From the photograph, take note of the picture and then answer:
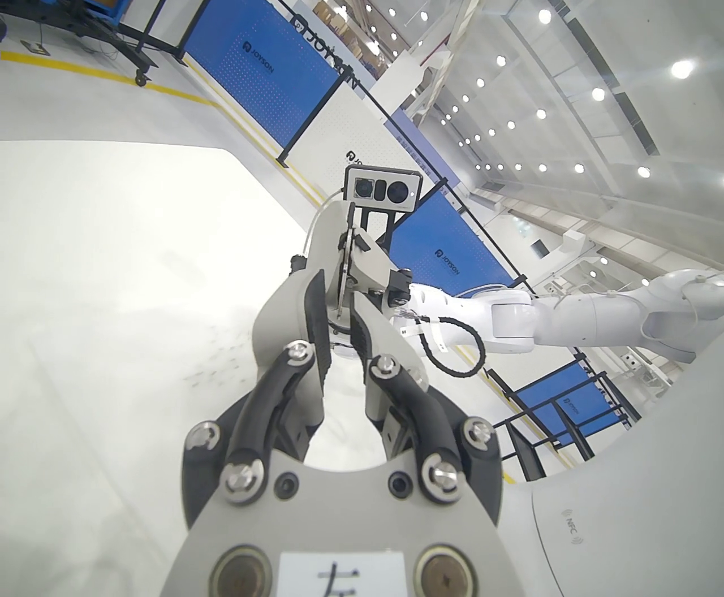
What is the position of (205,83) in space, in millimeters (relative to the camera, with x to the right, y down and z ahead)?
(-1596, -2364, 2795)

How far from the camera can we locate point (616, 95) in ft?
12.360

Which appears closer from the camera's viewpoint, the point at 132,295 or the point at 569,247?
the point at 132,295

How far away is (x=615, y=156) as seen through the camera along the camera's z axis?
4.689 m

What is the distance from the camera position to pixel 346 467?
14.31 inches

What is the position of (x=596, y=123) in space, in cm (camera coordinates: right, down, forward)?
(439.8, -318.3, 447.6)

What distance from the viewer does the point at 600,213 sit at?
18.414ft

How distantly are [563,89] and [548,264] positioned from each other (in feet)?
10.829

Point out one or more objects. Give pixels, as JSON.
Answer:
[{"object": "thin metal key", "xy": [343, 276]}]

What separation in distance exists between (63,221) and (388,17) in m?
8.180

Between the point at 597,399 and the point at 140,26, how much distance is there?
7273 mm

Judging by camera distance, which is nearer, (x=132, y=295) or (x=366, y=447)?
(x=132, y=295)

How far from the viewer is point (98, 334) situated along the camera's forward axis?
231 mm

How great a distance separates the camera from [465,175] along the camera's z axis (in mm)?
7092

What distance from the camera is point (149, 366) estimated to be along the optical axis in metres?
0.247

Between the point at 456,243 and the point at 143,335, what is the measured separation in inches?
138.07

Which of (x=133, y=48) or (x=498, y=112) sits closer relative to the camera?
(x=133, y=48)

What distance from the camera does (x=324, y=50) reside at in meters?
2.523
